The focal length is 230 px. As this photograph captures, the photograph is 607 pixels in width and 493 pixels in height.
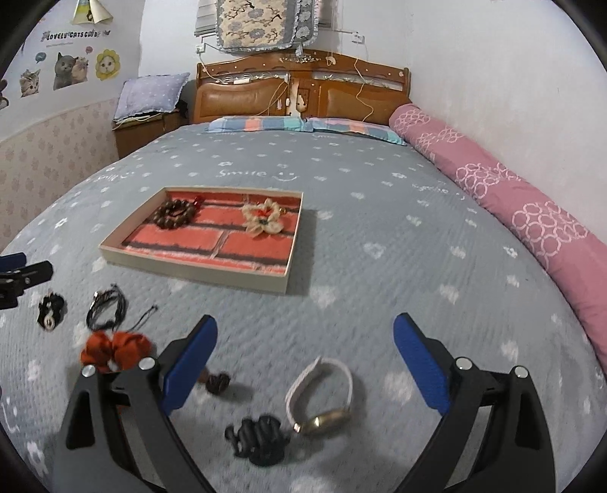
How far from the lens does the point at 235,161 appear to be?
750mm

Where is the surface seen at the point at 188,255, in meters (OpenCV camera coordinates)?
(-0.181, 0.010, 0.336)

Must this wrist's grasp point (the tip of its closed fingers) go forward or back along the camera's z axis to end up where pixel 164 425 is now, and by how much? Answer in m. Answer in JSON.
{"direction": "back", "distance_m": 0.086}

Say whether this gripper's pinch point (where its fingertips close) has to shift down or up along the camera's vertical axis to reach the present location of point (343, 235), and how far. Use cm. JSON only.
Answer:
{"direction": "up", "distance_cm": 6.0}

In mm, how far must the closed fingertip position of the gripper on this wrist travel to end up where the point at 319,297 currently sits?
168

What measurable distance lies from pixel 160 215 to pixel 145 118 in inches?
64.95

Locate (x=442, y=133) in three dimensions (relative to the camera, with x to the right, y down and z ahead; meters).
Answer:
(0.790, -0.658, 1.044)

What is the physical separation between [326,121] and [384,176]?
3.061 feet

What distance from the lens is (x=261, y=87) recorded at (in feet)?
4.898

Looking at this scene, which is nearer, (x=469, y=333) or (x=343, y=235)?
(x=469, y=333)

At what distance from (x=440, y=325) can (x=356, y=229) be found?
0.236 metres

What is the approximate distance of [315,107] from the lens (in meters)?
1.571

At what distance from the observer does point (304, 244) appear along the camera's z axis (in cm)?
38.5

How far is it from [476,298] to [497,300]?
0.172 feet

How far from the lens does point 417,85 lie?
1371mm

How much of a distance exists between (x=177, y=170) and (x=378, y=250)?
0.686m

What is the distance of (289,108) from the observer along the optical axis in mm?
1577

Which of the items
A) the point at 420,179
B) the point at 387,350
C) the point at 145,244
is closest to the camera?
the point at 387,350

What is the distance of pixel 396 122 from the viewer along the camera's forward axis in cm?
139.6

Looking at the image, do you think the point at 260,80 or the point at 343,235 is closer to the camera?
the point at 343,235

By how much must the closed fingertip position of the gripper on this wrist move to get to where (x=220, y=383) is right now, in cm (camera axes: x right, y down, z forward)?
(-7.4, 8.0, 4.1)

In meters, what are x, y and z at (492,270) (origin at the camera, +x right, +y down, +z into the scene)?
(0.368, 0.042, 0.346)

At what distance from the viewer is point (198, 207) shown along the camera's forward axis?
455 mm

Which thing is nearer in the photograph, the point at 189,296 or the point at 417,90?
the point at 189,296

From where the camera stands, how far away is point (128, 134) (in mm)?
1383

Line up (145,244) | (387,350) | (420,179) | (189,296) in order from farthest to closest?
(420,179) → (145,244) → (189,296) → (387,350)

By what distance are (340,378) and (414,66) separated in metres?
2.186
